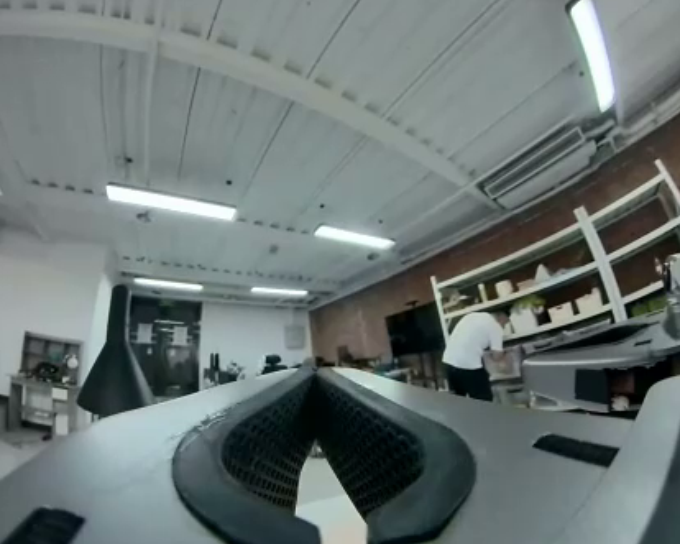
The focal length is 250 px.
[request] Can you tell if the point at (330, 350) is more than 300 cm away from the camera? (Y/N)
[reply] Y.
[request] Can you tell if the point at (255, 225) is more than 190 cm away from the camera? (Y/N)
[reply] Y.
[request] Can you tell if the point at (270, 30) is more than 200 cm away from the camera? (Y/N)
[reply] N.
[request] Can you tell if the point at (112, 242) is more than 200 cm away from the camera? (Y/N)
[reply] Y.
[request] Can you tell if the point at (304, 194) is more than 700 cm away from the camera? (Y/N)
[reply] N.
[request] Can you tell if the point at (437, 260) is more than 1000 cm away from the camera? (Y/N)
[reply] N.
